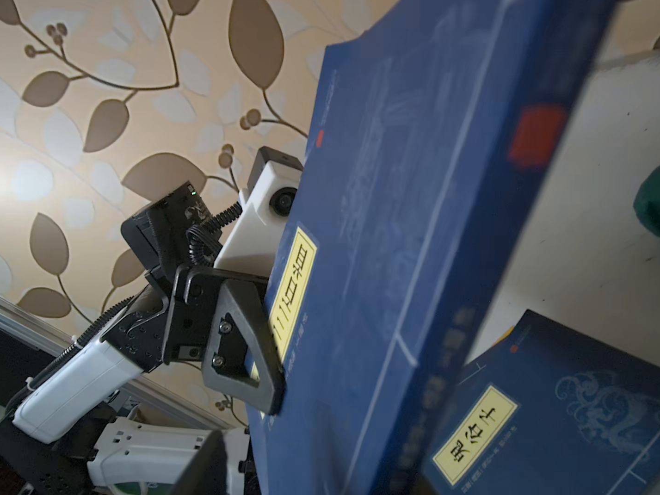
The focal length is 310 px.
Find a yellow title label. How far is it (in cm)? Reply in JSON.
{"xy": [495, 408], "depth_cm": 29.5}
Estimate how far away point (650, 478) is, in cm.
20.4
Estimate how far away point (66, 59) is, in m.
0.520
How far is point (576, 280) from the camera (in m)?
0.350
